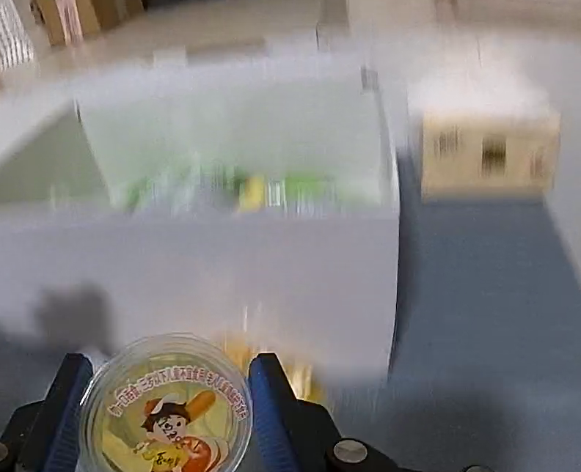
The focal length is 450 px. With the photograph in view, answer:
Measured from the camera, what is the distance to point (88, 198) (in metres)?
0.410

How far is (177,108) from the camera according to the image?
0.380m

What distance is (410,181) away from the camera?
16.40 inches

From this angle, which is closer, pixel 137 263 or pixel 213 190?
pixel 137 263

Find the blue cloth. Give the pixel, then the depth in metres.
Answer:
(490, 367), 0.246 metres

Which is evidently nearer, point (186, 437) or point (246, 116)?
point (186, 437)

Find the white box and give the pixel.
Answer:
(174, 256)

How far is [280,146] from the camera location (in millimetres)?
389

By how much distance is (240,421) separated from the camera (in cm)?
10.8

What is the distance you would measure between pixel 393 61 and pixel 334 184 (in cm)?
14.0

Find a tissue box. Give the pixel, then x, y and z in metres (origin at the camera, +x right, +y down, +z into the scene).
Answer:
(486, 151), at (0.171, -0.070, 0.355)

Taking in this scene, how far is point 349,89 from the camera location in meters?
0.351

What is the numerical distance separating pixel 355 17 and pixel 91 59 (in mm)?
346

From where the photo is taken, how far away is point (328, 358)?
24.4 cm

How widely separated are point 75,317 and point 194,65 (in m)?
0.299

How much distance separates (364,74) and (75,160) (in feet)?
0.903

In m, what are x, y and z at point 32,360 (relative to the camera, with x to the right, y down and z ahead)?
(-0.182, 0.092, 0.278)

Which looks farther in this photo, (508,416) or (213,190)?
(213,190)

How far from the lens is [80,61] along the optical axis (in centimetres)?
54.6

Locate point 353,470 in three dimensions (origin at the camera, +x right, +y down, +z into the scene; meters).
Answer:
(0.014, 0.042, 0.074)

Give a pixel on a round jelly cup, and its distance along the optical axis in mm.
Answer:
(166,429), 102 mm
